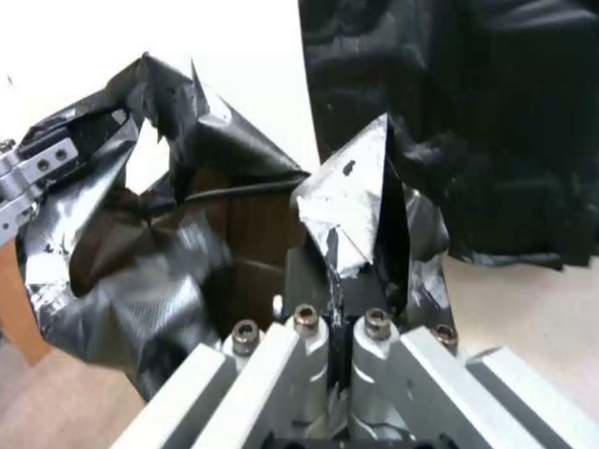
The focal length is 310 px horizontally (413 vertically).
I'm trying to figure out how much farther back the spot at (495, 263) is than the spot at (80, 112). Any idea? Roughly is fine. 149 mm
I'm trying to figure out how much farther back the spot at (401, 148) is than the spot at (122, 132). Any idea? Roughly is fine. 149 mm
I'm trying to figure out how much farther back the spot at (576, 271) is than the spot at (597, 242). Any idea? Roughly is fine. 82 mm
Give the depth of the spot at (119, 160) relative to the camera. Roughly is fine. 207 mm
Q: distance between the spot at (401, 148) and the spot at (119, 160)? Roughly is fine. 281 mm
